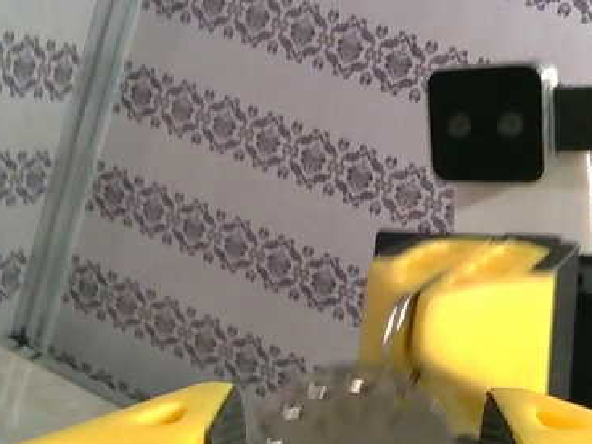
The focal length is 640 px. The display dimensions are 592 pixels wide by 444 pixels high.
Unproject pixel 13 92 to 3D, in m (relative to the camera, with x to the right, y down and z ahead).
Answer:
(-0.311, -0.144, 0.723)

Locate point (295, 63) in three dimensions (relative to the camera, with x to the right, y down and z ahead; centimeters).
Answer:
(0.0, -18.4, 73.1)

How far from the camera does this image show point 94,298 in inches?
34.25

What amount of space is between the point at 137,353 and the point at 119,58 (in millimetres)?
378

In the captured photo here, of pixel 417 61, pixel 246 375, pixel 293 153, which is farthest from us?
pixel 246 375

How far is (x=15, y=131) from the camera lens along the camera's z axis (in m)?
0.749

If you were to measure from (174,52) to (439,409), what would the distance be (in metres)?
0.713

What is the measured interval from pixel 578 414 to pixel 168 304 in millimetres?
784

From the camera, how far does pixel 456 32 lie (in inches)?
26.12

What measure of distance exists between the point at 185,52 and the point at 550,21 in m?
0.427

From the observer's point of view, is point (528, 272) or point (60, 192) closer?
point (528, 272)

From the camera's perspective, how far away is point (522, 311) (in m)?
0.146

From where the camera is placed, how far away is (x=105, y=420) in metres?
0.083

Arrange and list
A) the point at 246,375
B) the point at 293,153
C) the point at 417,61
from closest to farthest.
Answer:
the point at 417,61, the point at 293,153, the point at 246,375

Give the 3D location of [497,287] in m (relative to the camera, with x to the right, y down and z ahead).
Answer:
(0.047, 0.015, 0.145)

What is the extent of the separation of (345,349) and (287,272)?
0.375 feet

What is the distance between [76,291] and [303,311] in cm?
32.0

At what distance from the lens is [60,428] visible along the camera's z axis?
0.697 metres

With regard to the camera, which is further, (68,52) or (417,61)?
(68,52)

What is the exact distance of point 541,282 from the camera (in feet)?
0.484

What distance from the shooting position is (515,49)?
64.4 cm

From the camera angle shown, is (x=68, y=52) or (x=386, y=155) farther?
(x=68, y=52)

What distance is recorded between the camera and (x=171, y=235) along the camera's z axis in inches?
32.22
